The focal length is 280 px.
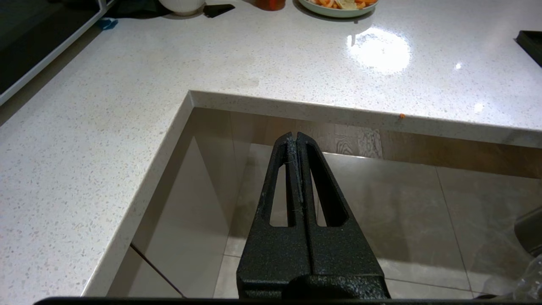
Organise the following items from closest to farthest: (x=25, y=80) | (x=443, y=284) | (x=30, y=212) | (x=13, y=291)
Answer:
(x=13, y=291) < (x=30, y=212) < (x=25, y=80) < (x=443, y=284)

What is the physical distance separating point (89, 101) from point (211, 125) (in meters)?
0.27

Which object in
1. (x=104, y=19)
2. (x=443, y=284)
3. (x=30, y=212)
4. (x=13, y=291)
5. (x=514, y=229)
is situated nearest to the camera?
(x=13, y=291)

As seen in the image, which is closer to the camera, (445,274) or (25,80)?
(25,80)

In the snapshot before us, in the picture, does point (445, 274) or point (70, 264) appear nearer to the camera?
point (70, 264)

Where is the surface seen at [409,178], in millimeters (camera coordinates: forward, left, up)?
(1411, -715, -113)

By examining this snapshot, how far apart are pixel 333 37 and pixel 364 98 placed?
0.636 feet

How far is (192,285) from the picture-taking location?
678 mm

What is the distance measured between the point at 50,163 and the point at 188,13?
1.344 feet

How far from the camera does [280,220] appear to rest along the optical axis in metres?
1.22

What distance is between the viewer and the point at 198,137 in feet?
1.85

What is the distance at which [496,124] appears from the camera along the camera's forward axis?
0.40m

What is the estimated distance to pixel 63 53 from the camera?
0.49m

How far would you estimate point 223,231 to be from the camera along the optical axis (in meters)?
0.98

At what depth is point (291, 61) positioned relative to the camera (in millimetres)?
491

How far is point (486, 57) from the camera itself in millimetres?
521

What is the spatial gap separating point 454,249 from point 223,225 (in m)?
0.99

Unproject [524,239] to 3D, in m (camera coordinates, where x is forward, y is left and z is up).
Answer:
(1.176, -1.092, -0.358)

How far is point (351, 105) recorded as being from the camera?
1.373ft

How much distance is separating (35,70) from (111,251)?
12.45 inches

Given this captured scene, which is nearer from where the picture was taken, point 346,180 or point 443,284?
point 443,284

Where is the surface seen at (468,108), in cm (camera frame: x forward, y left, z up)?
(42.2, -30.6, 7.3)

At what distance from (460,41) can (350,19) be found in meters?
0.23
